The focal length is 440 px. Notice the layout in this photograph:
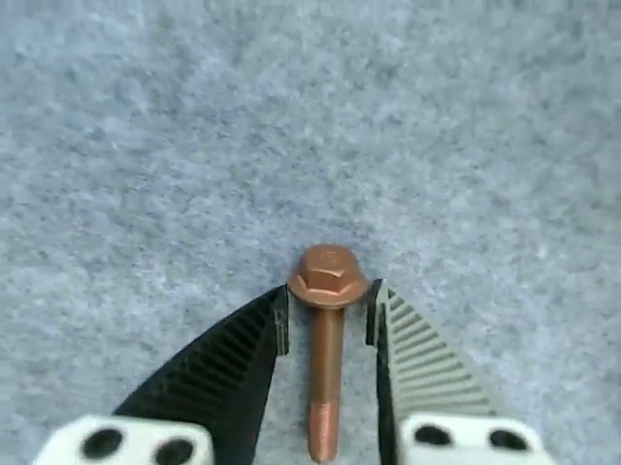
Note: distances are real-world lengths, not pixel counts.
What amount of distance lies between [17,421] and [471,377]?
13.4 centimetres

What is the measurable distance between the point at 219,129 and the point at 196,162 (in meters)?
0.010

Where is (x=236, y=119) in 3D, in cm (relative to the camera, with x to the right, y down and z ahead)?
(-1.6, -2.5, 10.3)

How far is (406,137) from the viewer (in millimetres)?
103

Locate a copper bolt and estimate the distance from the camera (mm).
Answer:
(328, 329), 114 mm

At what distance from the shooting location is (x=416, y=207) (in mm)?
109

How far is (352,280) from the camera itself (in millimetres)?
108

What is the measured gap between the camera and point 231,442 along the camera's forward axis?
0.263 ft

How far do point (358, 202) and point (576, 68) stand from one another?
0.056 meters

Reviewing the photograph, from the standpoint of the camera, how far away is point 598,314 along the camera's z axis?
0.387 ft

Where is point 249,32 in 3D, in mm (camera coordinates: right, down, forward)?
(-12, -42, 96)

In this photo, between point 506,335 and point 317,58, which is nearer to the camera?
point 317,58

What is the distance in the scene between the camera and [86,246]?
0.115 m

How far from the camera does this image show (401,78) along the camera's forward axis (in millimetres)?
98

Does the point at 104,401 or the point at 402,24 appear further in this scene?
the point at 104,401

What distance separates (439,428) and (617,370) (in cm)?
8.3

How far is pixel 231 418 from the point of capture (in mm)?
80

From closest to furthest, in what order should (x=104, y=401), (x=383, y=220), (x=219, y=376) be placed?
(x=219, y=376), (x=383, y=220), (x=104, y=401)
